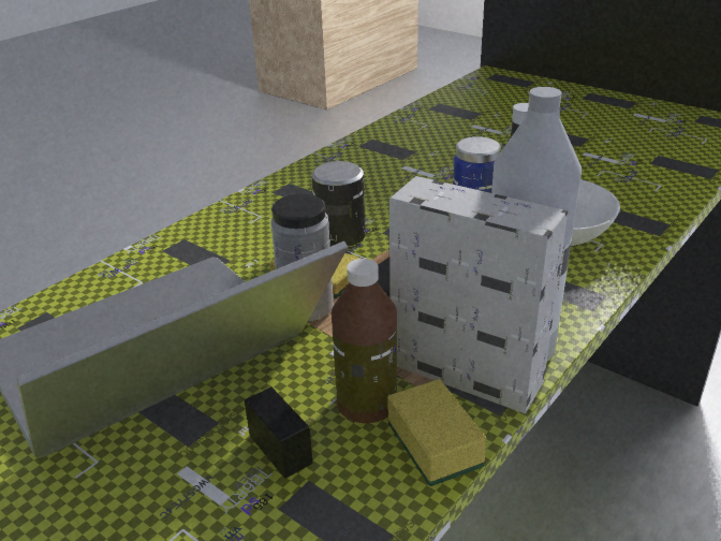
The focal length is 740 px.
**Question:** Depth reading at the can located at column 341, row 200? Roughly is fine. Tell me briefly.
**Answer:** Looks like 1.03 m.

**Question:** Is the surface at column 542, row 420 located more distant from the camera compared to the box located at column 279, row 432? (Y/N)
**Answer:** Y

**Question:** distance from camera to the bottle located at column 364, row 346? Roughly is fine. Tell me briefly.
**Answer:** 0.72 m from the camera.

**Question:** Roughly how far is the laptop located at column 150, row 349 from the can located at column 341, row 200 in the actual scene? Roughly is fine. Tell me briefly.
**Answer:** The distance is about 0.43 m.

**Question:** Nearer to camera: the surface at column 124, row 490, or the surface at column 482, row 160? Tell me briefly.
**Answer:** The surface at column 124, row 490, it seems.

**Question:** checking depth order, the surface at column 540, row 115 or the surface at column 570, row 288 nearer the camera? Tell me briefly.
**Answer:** The surface at column 540, row 115 is the nearer one.

